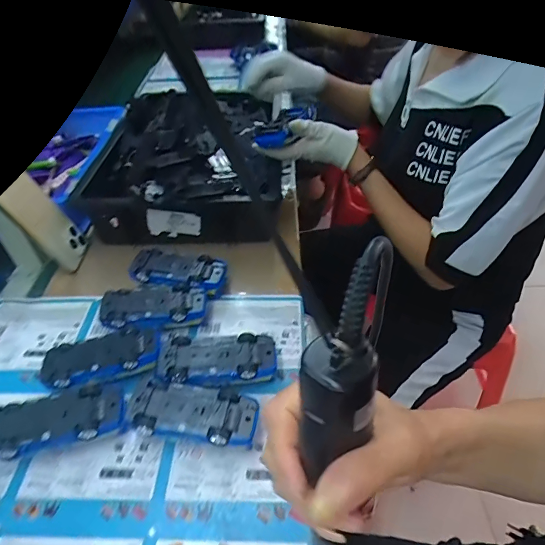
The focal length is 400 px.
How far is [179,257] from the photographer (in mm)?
571

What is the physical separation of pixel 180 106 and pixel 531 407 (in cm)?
77.8

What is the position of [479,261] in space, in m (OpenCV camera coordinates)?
(0.285, -0.015, 0.553)

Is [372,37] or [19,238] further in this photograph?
[372,37]

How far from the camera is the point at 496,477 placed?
318mm

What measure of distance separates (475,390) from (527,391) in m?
0.68

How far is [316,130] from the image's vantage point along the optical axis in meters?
0.61

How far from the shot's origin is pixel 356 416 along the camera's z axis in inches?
7.50

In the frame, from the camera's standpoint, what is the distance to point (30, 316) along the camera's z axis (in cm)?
55.8

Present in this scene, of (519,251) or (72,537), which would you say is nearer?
(72,537)

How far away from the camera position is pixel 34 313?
1.839 ft

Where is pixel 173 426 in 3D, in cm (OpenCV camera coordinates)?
(-9.6, 14.9, 38.9)

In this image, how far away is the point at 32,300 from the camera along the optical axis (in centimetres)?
58.2

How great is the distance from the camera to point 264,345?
45.7cm

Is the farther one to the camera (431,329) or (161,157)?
(431,329)

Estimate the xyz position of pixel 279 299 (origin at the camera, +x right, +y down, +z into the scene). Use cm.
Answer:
(1.0, 3.7, 55.4)

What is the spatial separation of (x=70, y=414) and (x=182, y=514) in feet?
0.49

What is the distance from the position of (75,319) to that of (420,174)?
0.54 meters

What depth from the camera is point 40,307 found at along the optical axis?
0.57 m

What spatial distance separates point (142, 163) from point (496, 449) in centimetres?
61.3

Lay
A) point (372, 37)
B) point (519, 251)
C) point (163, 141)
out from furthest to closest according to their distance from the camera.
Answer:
point (372, 37) > point (163, 141) > point (519, 251)

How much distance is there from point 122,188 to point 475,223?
0.52 m

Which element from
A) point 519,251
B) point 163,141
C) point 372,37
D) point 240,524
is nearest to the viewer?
point 240,524
